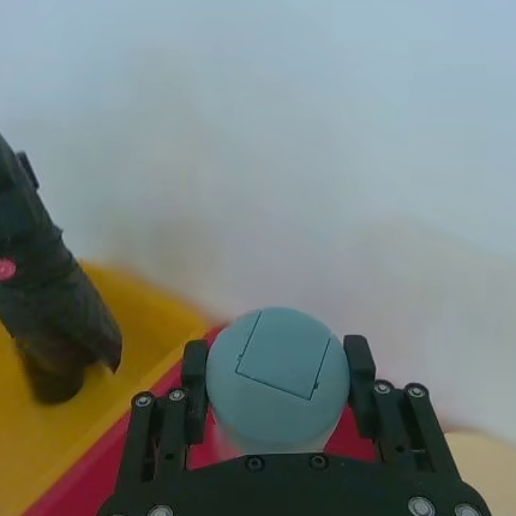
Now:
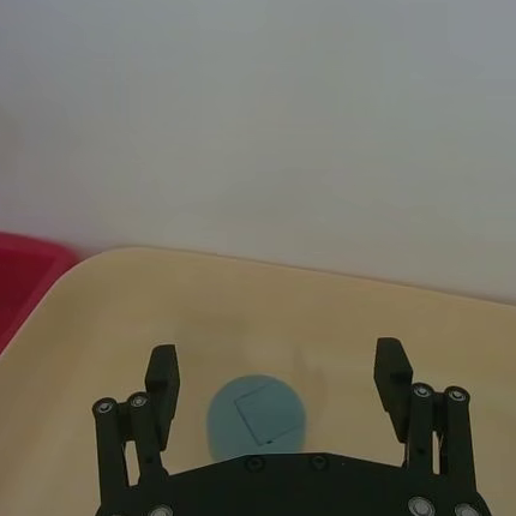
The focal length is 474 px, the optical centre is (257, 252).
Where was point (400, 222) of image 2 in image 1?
out of view
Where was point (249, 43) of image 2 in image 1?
out of view
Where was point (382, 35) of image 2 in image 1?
out of view
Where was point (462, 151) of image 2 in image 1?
out of view
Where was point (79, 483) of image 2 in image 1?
out of view
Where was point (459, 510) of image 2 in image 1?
on the gripper
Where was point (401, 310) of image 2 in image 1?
out of view
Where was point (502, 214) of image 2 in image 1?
out of view
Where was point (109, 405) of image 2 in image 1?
on the gripper
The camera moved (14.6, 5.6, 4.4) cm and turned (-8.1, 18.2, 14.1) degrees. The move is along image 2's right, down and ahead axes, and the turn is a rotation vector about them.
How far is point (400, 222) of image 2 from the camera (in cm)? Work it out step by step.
Same point in image 1: out of view, so can't triangulate
Estimated depth ≈ 28.3 cm
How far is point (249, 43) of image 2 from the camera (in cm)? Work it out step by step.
Same point in image 1: out of view, so can't triangulate
Estimated depth ≈ 22.8 cm
